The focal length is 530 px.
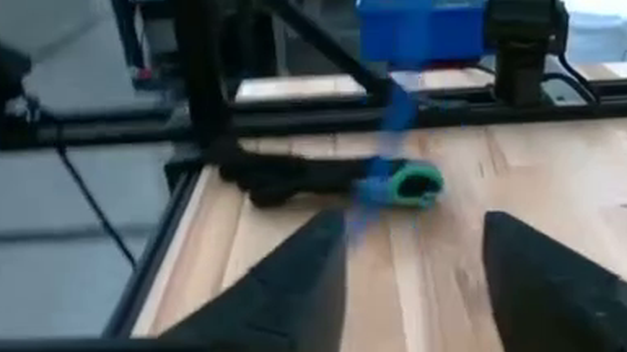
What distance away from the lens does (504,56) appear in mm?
566

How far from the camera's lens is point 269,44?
263.8 cm

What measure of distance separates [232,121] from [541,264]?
558 millimetres

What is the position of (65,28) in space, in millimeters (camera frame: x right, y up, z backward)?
(-1776, 1070, -3924)

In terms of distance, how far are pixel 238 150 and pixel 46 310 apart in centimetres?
122.5

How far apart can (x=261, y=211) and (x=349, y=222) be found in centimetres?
8.3

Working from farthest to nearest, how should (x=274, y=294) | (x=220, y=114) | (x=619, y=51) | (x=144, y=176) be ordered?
(x=144, y=176) → (x=619, y=51) → (x=220, y=114) → (x=274, y=294)

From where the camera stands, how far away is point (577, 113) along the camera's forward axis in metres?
0.575

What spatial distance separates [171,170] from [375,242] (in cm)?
24.8

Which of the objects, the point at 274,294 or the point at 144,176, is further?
the point at 144,176

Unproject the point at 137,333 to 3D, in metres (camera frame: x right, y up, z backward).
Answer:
(-0.118, -0.106, -0.378)

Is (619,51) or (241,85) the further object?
(619,51)

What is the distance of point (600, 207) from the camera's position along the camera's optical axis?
43.9 cm

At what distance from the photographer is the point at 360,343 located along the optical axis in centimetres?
34.8

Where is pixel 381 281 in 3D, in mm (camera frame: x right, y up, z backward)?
(52, -77, -393)

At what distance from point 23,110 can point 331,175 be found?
1.287ft

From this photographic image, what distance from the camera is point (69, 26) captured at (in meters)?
3.963

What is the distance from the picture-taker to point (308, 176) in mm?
482

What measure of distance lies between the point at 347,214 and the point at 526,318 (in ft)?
1.271

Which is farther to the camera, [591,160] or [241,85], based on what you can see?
[241,85]

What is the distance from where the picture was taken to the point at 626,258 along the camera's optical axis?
15.11 inches

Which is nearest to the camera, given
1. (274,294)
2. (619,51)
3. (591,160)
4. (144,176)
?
(274,294)

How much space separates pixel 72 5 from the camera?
14.746 ft
